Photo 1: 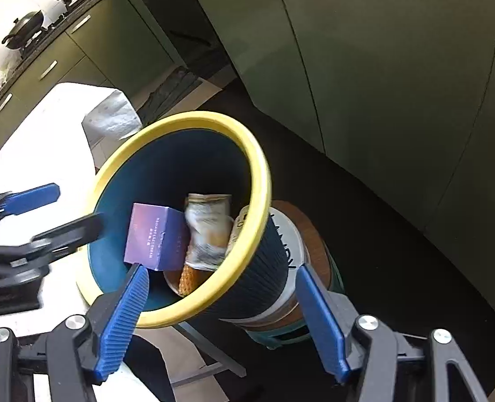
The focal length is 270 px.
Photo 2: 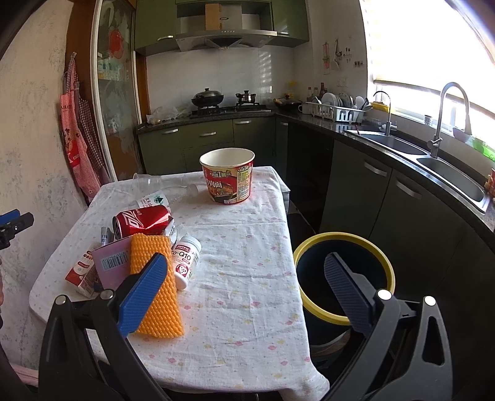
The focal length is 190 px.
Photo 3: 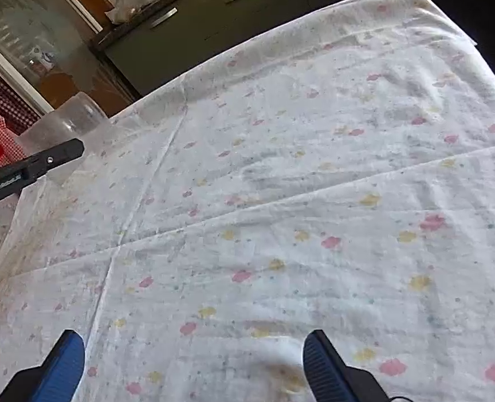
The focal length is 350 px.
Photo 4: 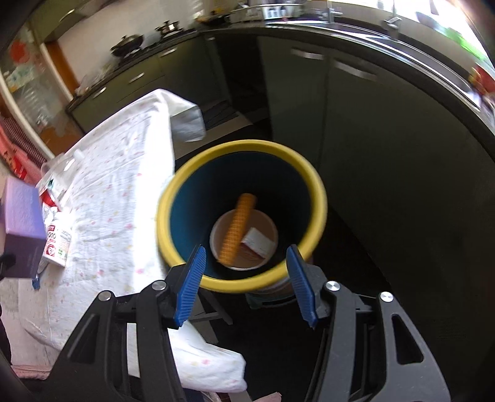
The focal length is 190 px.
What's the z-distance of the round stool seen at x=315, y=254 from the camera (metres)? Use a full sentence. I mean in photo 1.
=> The depth of the round stool seen at x=315, y=254 is 0.491 m.
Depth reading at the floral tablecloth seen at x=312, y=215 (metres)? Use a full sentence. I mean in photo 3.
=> The floral tablecloth seen at x=312, y=215 appears at a camera distance of 0.182 m.
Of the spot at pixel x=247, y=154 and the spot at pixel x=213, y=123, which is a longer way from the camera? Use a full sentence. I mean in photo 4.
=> From the camera's viewpoint, the farther of the spot at pixel x=247, y=154 and the spot at pixel x=213, y=123 is the spot at pixel x=213, y=123.
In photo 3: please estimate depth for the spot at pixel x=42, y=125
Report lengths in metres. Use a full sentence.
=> The range from the camera to the spot at pixel x=42, y=125 is 0.303 m.
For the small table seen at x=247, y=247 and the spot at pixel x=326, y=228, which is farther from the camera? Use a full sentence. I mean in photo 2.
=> Between the small table seen at x=247, y=247 and the spot at pixel x=326, y=228, the more distant from the lens is the spot at pixel x=326, y=228.
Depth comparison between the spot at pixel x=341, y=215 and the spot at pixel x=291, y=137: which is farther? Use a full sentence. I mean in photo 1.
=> Comparing the spot at pixel x=341, y=215 with the spot at pixel x=291, y=137, the object at greater depth is the spot at pixel x=291, y=137.
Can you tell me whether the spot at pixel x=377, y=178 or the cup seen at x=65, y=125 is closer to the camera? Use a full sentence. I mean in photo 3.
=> Of the cup seen at x=65, y=125 and the spot at pixel x=377, y=178, the one nearer the lens is the spot at pixel x=377, y=178.
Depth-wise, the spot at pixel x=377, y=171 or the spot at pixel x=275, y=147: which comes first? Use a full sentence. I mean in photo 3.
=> Between the spot at pixel x=377, y=171 and the spot at pixel x=275, y=147, the one more in the foreground is the spot at pixel x=377, y=171.
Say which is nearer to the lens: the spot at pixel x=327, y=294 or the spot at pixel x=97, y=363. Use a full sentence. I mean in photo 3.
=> Of the two, the spot at pixel x=327, y=294 and the spot at pixel x=97, y=363, the one nearest the camera is the spot at pixel x=327, y=294.
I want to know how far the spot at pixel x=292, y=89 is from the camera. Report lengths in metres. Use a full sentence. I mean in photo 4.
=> From the look of it, the spot at pixel x=292, y=89 is 0.623 m from the camera.
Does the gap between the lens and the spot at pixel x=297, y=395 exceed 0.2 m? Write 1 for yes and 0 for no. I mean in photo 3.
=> 0
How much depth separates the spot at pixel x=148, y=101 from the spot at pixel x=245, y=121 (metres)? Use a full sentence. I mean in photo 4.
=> Relative to the camera, the spot at pixel x=245, y=121 is deeper than the spot at pixel x=148, y=101 by 1.019 m.
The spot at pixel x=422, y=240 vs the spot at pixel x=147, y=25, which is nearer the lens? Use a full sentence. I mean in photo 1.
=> Looking at the spot at pixel x=422, y=240 and the spot at pixel x=147, y=25, what sits nearer the lens is the spot at pixel x=422, y=240.
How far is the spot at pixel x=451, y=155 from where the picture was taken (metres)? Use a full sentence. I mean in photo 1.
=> The range from the camera to the spot at pixel x=451, y=155 is 0.379 m.
